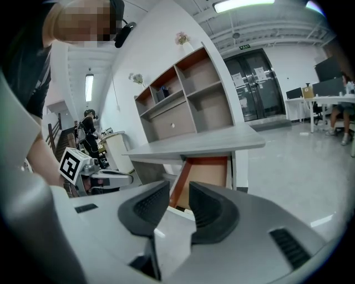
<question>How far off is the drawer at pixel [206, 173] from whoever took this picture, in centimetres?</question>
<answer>28.0</answer>
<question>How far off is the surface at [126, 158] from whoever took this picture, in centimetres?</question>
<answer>110.9</answer>
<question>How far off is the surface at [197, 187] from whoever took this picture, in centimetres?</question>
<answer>8.9</answer>
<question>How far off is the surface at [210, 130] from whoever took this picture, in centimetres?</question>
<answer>45.9</answer>
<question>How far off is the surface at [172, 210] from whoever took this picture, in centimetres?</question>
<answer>16.3</answer>
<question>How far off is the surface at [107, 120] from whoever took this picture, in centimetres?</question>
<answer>201.1</answer>
